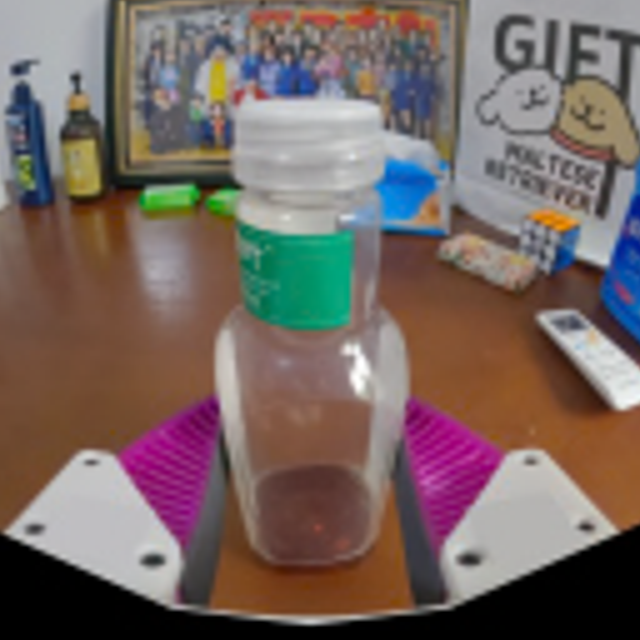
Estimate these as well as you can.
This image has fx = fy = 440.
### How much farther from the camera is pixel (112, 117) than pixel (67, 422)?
32.5 centimetres

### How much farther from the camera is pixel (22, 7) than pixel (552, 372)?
19.4 centimetres

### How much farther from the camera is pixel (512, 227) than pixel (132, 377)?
21.3 centimetres

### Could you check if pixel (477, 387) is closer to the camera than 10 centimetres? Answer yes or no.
no

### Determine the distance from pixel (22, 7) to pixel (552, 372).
98.2 centimetres

